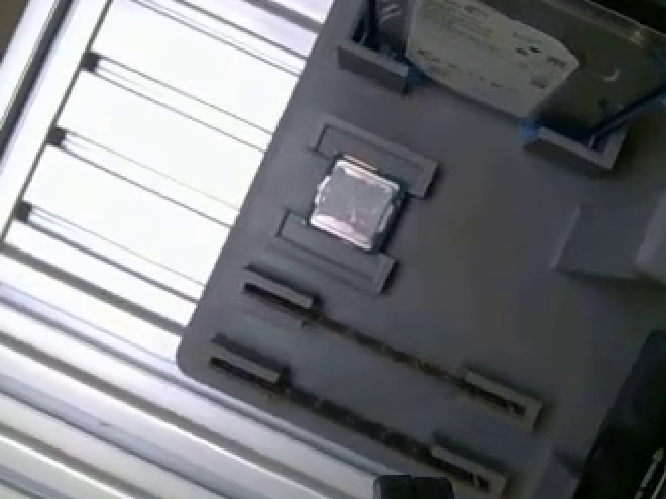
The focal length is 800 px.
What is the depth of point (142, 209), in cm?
37.7
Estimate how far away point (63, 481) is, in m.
0.38
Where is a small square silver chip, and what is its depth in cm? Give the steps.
Position in the image: (358, 201)
Edge pixels: (318, 186), (391, 220)
Apparent size = sqrt((391 - 318)^2 + (220 - 186)^2) = 81 px
True size ≈ 3.6 cm
Depth = focal length * true size / apparent size = 800 * 3.6 / 81 = 35.6 cm
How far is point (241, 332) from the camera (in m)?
0.37
